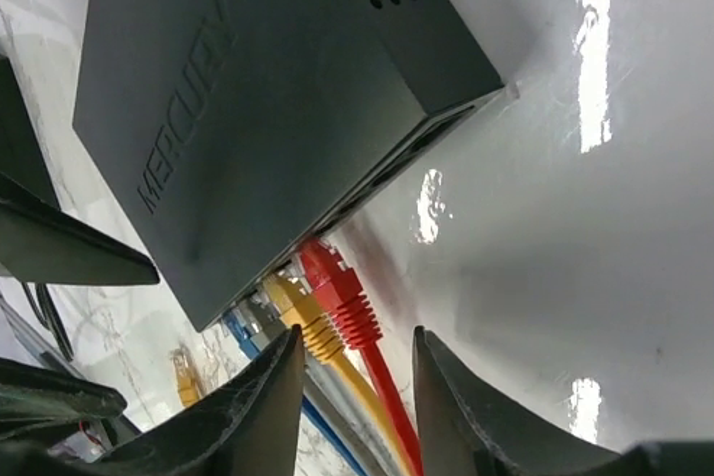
How far to go forward till I'm level with the red plug seen at x=338, y=294? Reply in plain English. -> Looking down the gripper's axis, the fingertips are behind the red plug seen at x=338, y=294 by 1.7 centimeters.
What lateral offset do the fingertips have to make up to be aligned with the red plug seen at x=338, y=294? Reply in plain English. -> In the left-right direction, the red plug seen at x=338, y=294 is displaced from the claw by 0.5 centimeters to the left.
